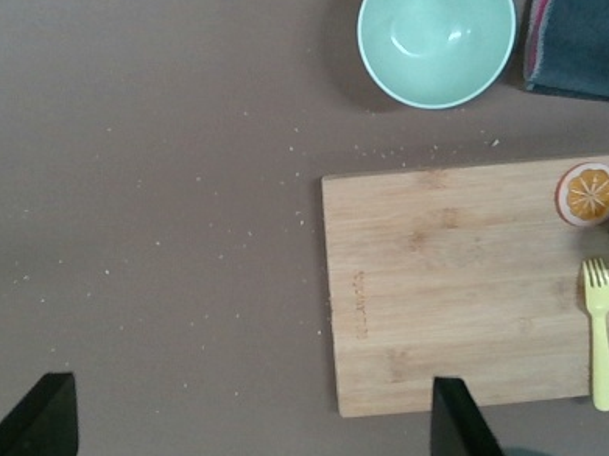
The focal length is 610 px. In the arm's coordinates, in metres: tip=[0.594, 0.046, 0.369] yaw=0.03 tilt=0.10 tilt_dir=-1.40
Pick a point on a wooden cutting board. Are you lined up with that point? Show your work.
Wooden cutting board: pixel (454, 263)
Going straight down, the gripper lands at: (277, 151)
Error right in the picture ≈ 0.156 m
Error up in the picture ≈ -0.102 m
Picture right, in the arm's axes = (cos(yaw), sin(yaw)) = (cos(0.03), sin(0.03)) = (1.000, 0.030)
Picture up, in the arm's axes = (-sin(yaw), cos(yaw)) = (-0.030, 1.000)
Move = error right * picture right + error up * picture up = 0.156 * (1.000, 0.030) + (-0.102) * (-0.030, 1.000) = (0.159, -0.097) m
New position = tip + move = (0.594, 0.046) + (0.159, -0.097) = (0.753, -0.051) m
Length of the move = sqrt(0.159^2 + (-0.097)^2) = 0.186 m
Lined up (within 0.02 m)? 0.186 >= 0.02, so no
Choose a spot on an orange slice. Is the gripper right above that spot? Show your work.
Orange slice: pixel (587, 193)
Going straight down, the gripper lands at: (277, 151)
Error right in the picture ≈ 0.270 m
Error up in the picture ≈ -0.037 m
Picture right, in the arm's axes = (cos(yaw), sin(yaw)) = (cos(0.03), sin(0.03)) = (1.000, 0.030)
Picture up, in the arm's axes = (-sin(yaw), cos(yaw)) = (-0.030, 1.000)
Move = error right * picture right + error up * picture up = 0.270 * (1.000, 0.030) + (-0.037) * (-0.030, 1.000) = (0.271, -0.029) m
New position = tip + move = (0.594, 0.046) + (0.271, -0.029) = (0.865, 0.017) m
Length of the move = sqrt(0.271^2 + (-0.029)^2) = 0.273 m
Lined up (within 0.02 m)? 0.273 >= 0.02, so no
